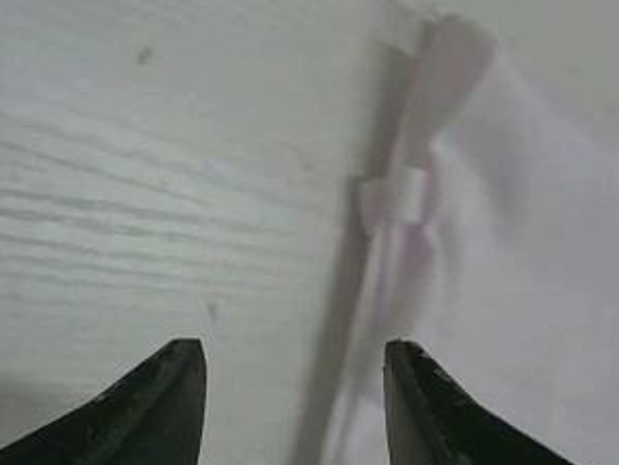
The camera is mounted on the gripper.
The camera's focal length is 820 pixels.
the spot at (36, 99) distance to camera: 182 millimetres
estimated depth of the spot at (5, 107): 177 millimetres
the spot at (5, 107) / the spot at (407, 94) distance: 127 millimetres
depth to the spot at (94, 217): 188 millimetres
